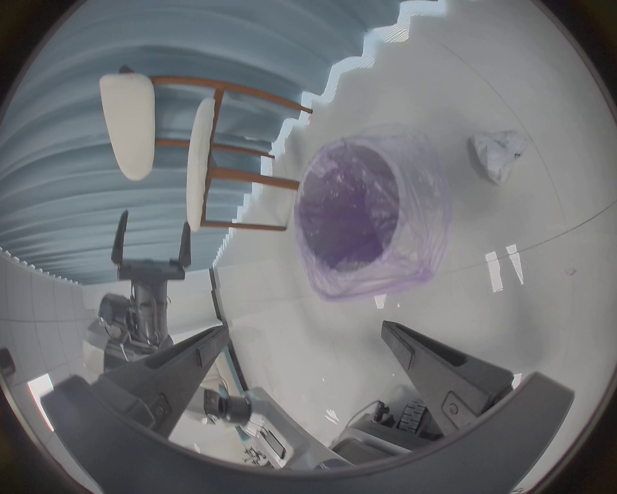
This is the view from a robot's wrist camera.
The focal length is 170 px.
Q1. Estimate how far from the lens the point at (x=180, y=188) is.
A1. Approx. 77.8 cm

Q2. what's the gap in depth from the point at (x=231, y=174) to the point at (x=224, y=198)
A2. Approx. 76.4 cm

Q3. Of the point at (x=365, y=320) and the point at (x=458, y=253), which one is farther from the camera?
A3. The point at (x=365, y=320)

Q4. What's the camera's distance to the point at (x=250, y=345)?
A4. Approx. 176.7 cm

Q5. What's the camera depth reading for the point at (x=303, y=328)?
A5. Approx. 81.4 cm

